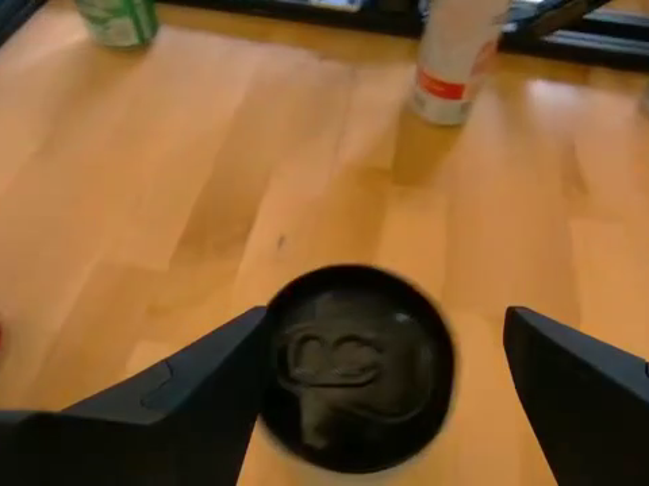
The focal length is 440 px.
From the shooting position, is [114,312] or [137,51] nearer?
[114,312]

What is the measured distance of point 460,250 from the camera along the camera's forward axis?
12.32 inches

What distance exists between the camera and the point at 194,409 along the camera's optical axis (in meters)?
0.066

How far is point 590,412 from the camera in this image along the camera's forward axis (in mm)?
71

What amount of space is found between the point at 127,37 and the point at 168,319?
0.950ft

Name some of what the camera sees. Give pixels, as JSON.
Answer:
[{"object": "black-topped can", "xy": [358, 365]}]

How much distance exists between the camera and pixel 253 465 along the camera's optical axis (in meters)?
0.237

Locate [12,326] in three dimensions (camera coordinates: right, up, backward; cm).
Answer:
(-19.3, -5.2, -27.8)

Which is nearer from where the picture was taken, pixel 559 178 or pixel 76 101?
pixel 559 178

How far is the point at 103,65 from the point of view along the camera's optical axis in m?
0.419

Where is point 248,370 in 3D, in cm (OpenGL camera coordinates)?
(-1.5, -2.5, -8.7)

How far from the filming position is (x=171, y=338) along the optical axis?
27.6 centimetres

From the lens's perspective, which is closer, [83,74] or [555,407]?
[555,407]

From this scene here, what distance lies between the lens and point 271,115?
0.386 m

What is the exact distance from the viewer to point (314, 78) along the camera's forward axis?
0.414 meters

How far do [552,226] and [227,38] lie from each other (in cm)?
35.5

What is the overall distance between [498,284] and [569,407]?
23.5 centimetres

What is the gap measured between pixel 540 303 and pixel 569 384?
239mm
